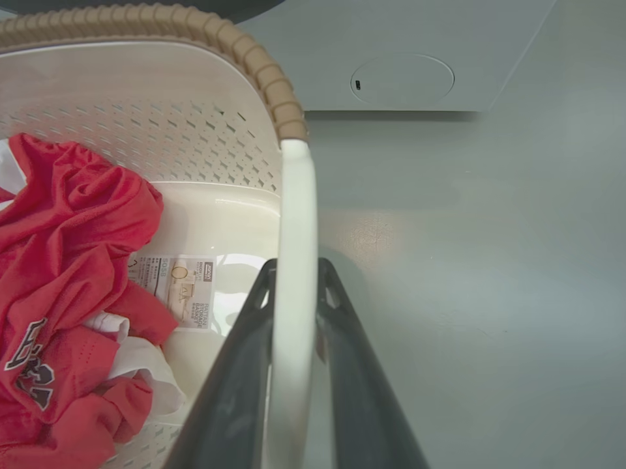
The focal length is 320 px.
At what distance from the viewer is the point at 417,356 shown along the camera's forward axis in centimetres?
25.0

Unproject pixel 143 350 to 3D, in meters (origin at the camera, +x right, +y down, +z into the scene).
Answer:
(-0.097, 0.066, 0.179)

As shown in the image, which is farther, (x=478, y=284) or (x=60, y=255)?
(x=478, y=284)

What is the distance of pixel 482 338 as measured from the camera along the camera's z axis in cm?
24.7

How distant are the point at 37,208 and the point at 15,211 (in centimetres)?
1.1

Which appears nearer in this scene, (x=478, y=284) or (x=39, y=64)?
(x=39, y=64)

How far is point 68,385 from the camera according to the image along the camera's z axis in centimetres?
15.0

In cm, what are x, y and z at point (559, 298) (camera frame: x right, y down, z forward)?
(19.1, 4.9, 24.5)

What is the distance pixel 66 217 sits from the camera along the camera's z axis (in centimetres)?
17.9

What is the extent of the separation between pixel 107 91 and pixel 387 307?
0.234 m

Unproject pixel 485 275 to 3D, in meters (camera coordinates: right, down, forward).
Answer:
(0.139, 0.034, 0.259)

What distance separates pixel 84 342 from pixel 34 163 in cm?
11.5

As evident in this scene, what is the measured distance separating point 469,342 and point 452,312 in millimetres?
26

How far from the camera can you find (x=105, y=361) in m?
0.160

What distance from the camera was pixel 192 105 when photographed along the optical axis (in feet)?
0.557

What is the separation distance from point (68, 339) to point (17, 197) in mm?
89

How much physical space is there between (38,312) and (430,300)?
0.836 feet

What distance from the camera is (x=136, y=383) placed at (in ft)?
0.564

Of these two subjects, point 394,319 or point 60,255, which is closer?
point 60,255

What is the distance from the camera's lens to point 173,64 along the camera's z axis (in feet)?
0.488

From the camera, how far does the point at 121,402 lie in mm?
161
